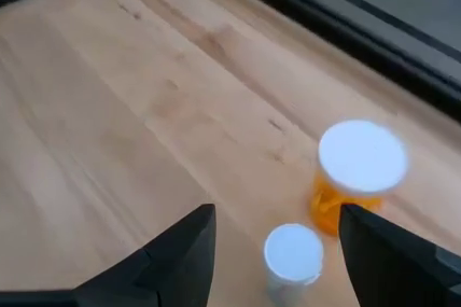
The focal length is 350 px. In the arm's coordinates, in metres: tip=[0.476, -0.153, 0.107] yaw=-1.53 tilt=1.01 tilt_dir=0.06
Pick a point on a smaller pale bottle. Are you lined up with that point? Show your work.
Smaller pale bottle: at (291, 263)
Where the gripper would land if lowered vertically: (279, 271)
Gap right in the image ≈ 0.005 m
Gap up in the image ≈ 0.003 m
Image right, in the arm's axes = (cos(yaw), sin(yaw)) = (cos(-1.53), sin(-1.53)) = (0.041, -0.999)
Image up, in the arm's axes = (-sin(yaw), cos(yaw)) = (0.999, 0.041)
Move = gap right × image right + gap up × image up = 0.005 × (0.041, -0.999) + 0.003 × (0.999, 0.041) = (0.003, -0.005) m
Target = tip + move = (0.476, -0.153) + (0.003, -0.005) = (0.479, -0.158) m
Length of the move = √(0.003² + (-0.005)²) = 0.006 m
Lined up (within 0.02 m)? 0.006 < 0.02, so yes
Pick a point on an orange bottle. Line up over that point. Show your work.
Orange bottle: at (359, 183)
Where the gripper would land if lowered vertically: (279, 271)
Gap right in the image ≈ 0.040 m
Gap up in the image ≈ 0.039 m
Image right, in the arm's axes = (cos(yaw), sin(yaw)) = (cos(-1.53), sin(-1.53)) = (0.041, -0.999)
Image up, in the arm's axes = (-sin(yaw), cos(yaw)) = (0.999, 0.041)
Move = gap right × image right + gap up × image up = 0.040 × (0.041, -0.999) + 0.039 × (0.999, 0.041) = (0.041, -0.038) m
Target = tip + move = (0.476, -0.153) + (0.041, -0.038) = (0.517, -0.191) m
Length of the move = √(0.041² + (-0.038)²) = 0.056 m
Lined up to begin with (within 0.02 m)? 0.056 ≥ 0.02, so no
